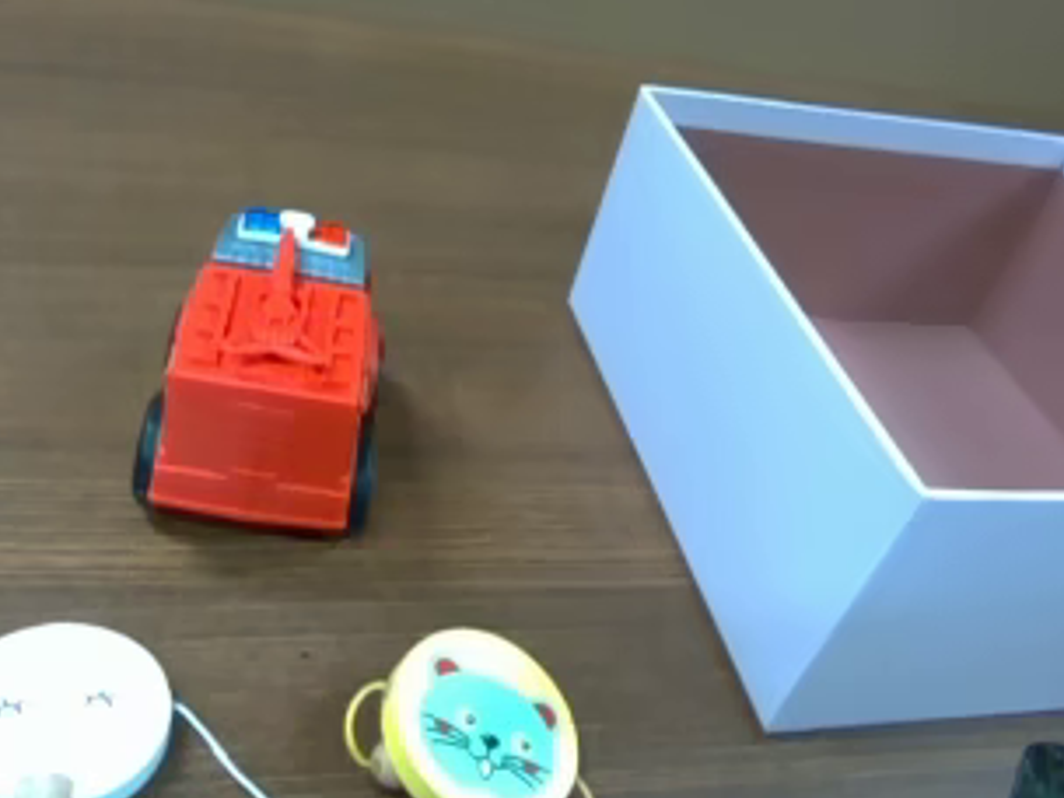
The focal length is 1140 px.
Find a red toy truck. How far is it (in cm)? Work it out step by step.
Location: (257, 449)
Endpoints: (247, 523), (293, 211)
Size in pixels = sqrt((293 - 247)^2 + (523 - 211)^2) = 315 px
Physical size ≈ 8.4 cm
Distance = focal length * physical size / size in pixels = 1140 * 8.4 / 315 = 30.4 cm
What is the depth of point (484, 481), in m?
0.35
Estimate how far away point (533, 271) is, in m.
0.45
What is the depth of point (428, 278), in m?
0.43
